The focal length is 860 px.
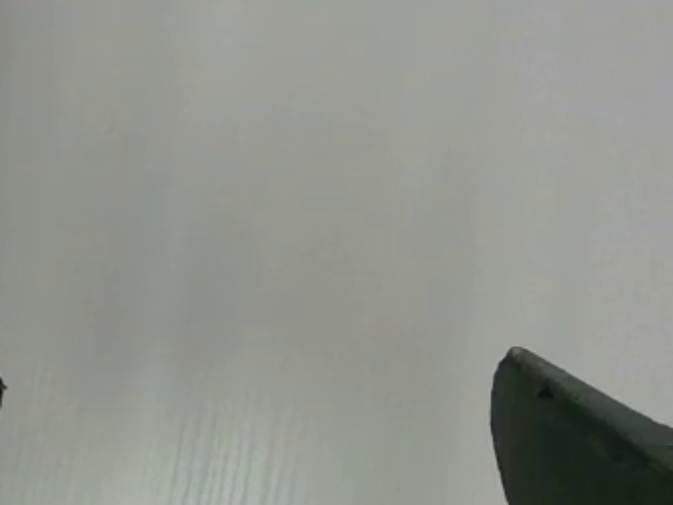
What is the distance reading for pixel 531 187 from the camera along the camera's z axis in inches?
15.31

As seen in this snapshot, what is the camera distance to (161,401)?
295 millimetres

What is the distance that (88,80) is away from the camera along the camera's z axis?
29.4 cm

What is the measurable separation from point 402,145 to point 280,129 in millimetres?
56

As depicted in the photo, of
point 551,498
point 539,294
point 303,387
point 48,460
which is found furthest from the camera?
point 539,294

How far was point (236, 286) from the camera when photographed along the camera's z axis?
1.031 ft

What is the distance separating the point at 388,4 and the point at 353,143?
6.3cm

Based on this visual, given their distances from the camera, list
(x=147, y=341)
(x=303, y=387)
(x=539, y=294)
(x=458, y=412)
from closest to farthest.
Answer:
(x=147, y=341), (x=303, y=387), (x=458, y=412), (x=539, y=294)

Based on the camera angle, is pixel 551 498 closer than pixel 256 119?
Yes

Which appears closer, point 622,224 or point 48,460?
point 48,460

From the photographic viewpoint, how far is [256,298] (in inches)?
12.50

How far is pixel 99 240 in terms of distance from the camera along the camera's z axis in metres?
0.290

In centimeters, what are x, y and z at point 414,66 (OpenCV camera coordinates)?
(3.1, -7.8, 36.5)

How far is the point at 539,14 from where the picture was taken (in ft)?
1.317

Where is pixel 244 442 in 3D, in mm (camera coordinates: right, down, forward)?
(-34, 69, 309)

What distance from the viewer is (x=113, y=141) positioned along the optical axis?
11.68 inches

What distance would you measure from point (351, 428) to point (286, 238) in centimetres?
7.7

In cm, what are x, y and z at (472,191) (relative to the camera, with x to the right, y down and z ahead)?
(5.6, -2.6, 37.2)

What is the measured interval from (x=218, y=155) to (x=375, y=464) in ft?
0.437

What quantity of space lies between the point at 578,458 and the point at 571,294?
0.289 meters

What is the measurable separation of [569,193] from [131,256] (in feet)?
0.675

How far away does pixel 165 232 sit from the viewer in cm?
30.3

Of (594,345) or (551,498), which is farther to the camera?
(594,345)
